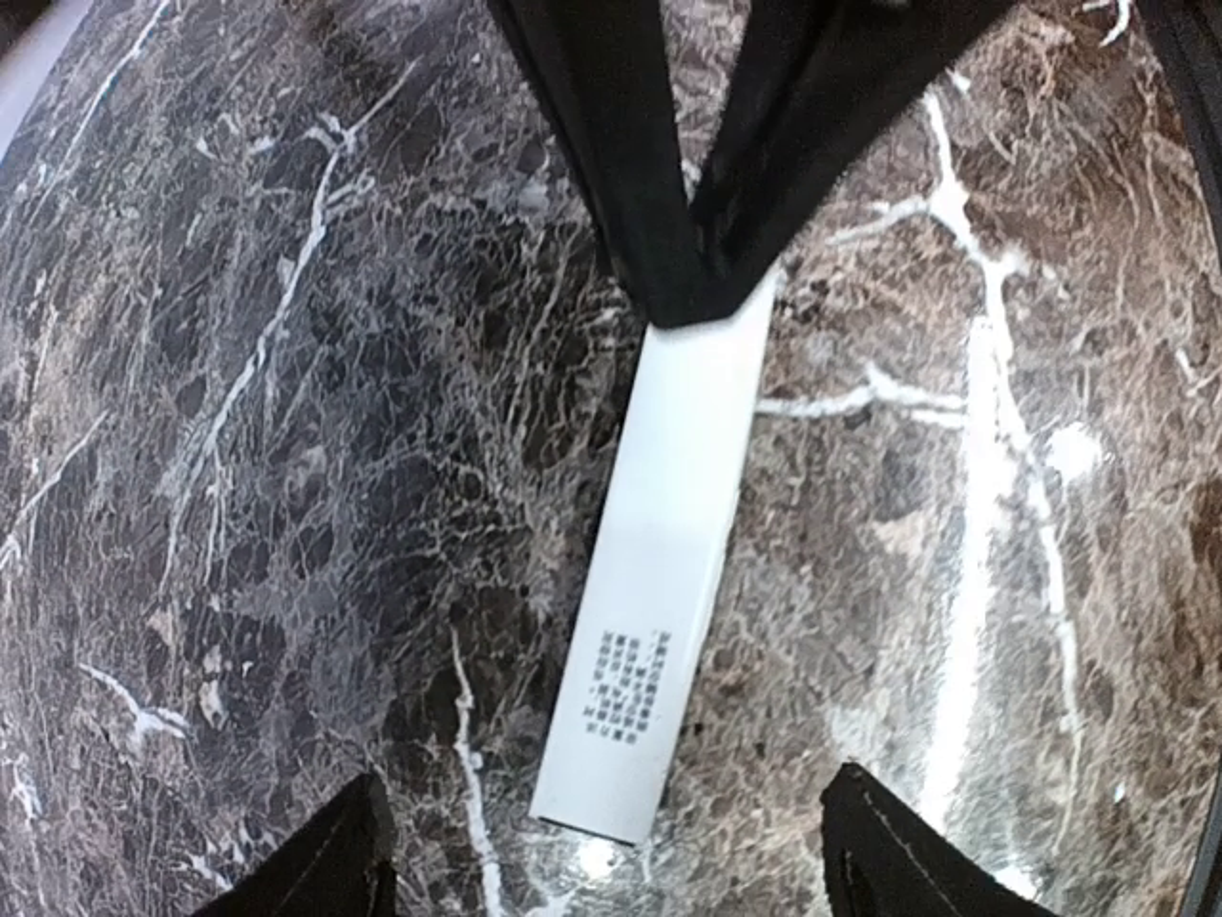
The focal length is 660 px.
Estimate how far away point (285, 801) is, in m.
0.176
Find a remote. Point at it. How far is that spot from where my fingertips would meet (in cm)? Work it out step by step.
Where the fingertips would meet: pixel (610, 808), depth ≈ 9.2 cm
Remote: pixel (659, 554), depth ≈ 14.4 cm
Forward = object depth - fingertip depth = 14.4 - 9.2 = 5.2 cm
Right of the fingertips ≈ 1.2 cm
Down from the fingertips ≈ -3.3 cm
Total distance = sqrt(forward^2 + right^2 + down^2) = sqrt(5.2^2 + 1.2^2 + (-3.3)^2) = 6.3 cm
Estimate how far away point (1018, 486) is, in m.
0.154
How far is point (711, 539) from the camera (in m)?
0.143
